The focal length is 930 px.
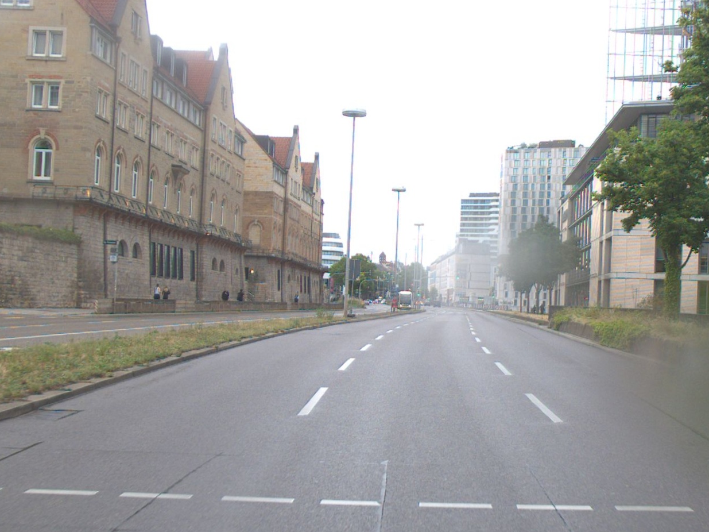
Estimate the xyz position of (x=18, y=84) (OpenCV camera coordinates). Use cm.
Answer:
(-1976, -1016, 5645)

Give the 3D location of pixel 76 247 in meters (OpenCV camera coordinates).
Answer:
(-15.91, -0.97, 54.63)

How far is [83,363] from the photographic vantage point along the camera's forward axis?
14.7m

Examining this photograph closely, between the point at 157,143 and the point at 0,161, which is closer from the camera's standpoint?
the point at 0,161

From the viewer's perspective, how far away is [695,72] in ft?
73.0

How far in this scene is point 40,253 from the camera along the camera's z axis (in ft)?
164

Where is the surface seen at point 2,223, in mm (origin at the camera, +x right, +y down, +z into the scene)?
(-20390, -2370, 55632)

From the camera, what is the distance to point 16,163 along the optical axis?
56.3 meters

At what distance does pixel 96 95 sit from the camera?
5661cm

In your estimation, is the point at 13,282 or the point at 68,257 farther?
the point at 68,257

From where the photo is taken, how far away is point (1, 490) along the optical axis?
6709 mm

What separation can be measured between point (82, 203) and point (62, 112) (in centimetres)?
550

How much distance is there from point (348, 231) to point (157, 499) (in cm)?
4928

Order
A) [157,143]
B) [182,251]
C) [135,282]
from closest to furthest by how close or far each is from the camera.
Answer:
[135,282] < [157,143] < [182,251]

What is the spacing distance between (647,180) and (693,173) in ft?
5.76

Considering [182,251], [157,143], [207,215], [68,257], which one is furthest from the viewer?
[207,215]

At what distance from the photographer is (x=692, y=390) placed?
1393 centimetres

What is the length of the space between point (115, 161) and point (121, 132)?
2.04 metres

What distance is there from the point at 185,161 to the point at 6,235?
29120mm

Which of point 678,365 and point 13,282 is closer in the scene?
point 678,365

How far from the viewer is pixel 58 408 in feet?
36.5

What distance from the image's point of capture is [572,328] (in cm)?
3422

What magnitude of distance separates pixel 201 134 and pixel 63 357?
6443cm
